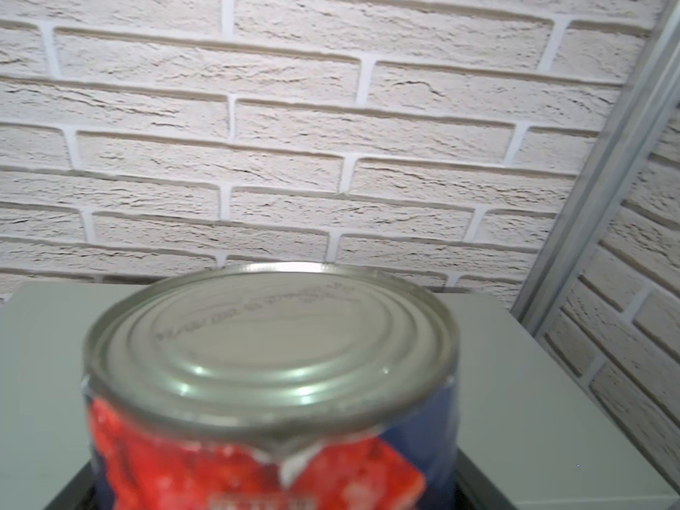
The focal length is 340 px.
What is the distance between the camera and the spot at (83, 126), in mm? Roughly is fine. -> 320mm
Farther one, the spot at (3, 185) or the spot at (606, 366)? -> the spot at (606, 366)
Which of the two, the spot at (534, 486) or the spot at (499, 238), is further from the camera? -> the spot at (499, 238)
